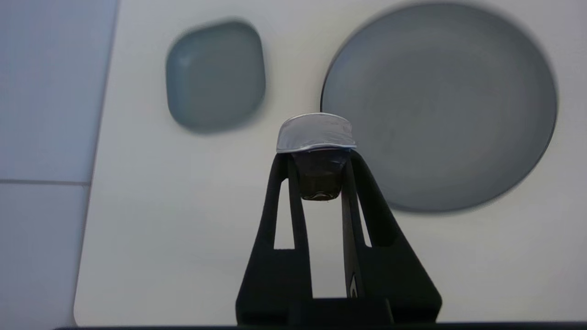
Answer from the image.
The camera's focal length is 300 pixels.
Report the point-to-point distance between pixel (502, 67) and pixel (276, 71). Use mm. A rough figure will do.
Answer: about 245 mm
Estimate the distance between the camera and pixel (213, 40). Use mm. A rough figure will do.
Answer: about 377 mm
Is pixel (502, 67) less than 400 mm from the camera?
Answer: yes
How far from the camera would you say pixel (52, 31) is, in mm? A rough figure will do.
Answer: about 374 mm
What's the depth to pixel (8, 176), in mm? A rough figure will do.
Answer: about 433 mm
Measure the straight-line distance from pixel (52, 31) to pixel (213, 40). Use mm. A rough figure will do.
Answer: about 207 mm
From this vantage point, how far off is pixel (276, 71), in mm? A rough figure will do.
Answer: about 366 mm
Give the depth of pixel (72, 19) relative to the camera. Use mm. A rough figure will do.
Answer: about 378 mm
